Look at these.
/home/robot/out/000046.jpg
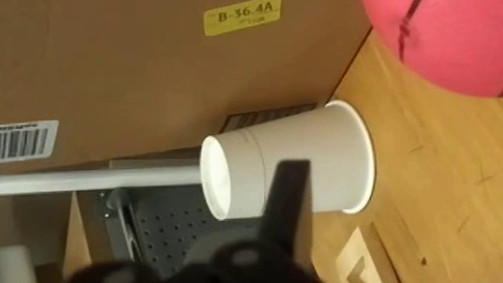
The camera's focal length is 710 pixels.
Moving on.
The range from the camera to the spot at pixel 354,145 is 52.1 cm.
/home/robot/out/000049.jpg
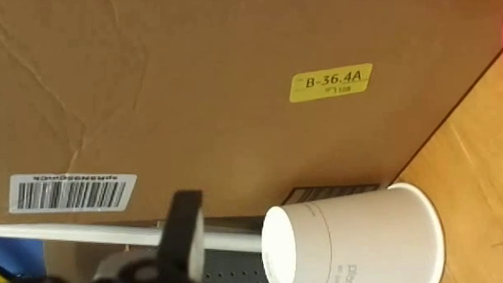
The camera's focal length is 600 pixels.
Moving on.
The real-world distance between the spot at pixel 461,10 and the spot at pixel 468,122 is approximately 9.9 cm.
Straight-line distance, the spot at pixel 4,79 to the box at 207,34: 10.1 cm.
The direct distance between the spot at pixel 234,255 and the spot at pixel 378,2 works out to 97.7 cm.
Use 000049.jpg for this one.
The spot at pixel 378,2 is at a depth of 30.7 cm.
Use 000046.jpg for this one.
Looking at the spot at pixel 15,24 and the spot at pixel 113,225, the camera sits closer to the spot at pixel 15,24.
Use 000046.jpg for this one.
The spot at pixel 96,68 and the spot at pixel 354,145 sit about 19.1 cm from each other.
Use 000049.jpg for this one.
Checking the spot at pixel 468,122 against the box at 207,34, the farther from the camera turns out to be the spot at pixel 468,122.
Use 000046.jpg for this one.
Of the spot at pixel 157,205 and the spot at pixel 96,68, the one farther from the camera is the spot at pixel 157,205.
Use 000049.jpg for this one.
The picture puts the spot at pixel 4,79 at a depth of 29.4 cm.
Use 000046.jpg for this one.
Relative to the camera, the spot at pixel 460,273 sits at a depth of 44.2 cm.
